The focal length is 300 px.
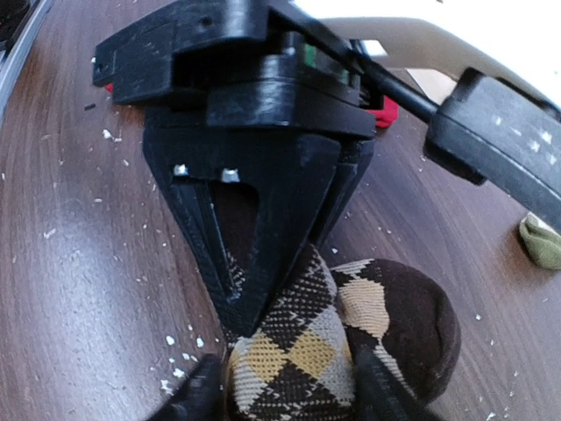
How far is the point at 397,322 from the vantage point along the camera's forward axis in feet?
0.415

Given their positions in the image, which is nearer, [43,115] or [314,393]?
[314,393]

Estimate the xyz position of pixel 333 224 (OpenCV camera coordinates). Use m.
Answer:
(0.019, 0.006, 0.113)

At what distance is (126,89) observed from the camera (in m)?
0.061

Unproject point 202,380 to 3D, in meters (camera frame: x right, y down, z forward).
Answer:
(-0.023, 0.049, 0.073)

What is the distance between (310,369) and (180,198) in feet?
0.225

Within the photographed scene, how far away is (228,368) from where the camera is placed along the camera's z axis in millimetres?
92

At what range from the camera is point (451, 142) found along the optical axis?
5.6 centimetres

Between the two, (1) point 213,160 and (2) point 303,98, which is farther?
(1) point 213,160

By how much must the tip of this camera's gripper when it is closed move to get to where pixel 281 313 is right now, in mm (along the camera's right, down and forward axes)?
(-3, -21, 1)

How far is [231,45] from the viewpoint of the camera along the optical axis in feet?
0.155

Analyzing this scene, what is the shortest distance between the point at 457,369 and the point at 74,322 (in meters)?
0.201

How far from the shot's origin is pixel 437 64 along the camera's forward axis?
66 mm

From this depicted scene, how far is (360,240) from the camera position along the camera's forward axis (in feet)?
0.546

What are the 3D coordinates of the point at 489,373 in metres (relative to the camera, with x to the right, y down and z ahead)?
(0.128, 0.103, 0.136)

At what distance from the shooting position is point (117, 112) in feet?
0.576

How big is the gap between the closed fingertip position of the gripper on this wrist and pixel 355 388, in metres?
0.024

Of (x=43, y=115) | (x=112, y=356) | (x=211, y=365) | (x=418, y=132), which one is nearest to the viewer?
(x=211, y=365)

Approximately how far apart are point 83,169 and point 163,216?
62mm

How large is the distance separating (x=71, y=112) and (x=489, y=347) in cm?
32.5

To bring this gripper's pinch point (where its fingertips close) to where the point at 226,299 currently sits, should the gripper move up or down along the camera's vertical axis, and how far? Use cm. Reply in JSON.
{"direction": "up", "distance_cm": 2.3}

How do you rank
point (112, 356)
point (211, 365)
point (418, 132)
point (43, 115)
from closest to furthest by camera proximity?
point (211, 365)
point (112, 356)
point (43, 115)
point (418, 132)

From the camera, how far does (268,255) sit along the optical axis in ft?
0.278

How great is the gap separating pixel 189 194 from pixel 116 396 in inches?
3.66

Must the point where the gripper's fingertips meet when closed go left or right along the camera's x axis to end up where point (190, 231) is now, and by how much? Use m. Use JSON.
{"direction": "left", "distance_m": 0.033}

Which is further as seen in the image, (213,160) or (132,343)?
(132,343)

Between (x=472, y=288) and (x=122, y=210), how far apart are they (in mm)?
218
